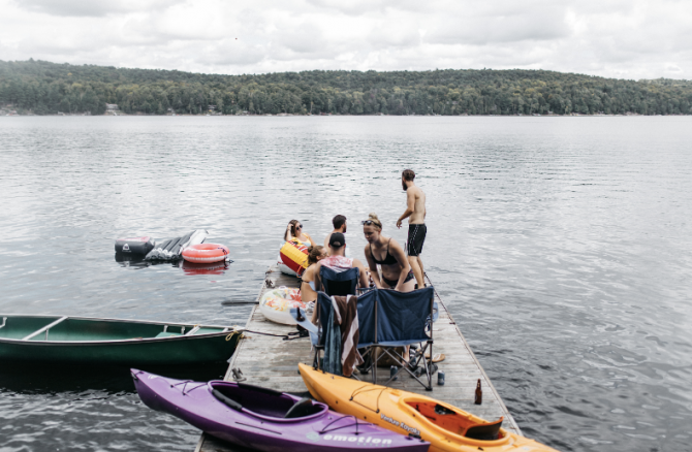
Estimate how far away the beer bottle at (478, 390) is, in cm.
818.8
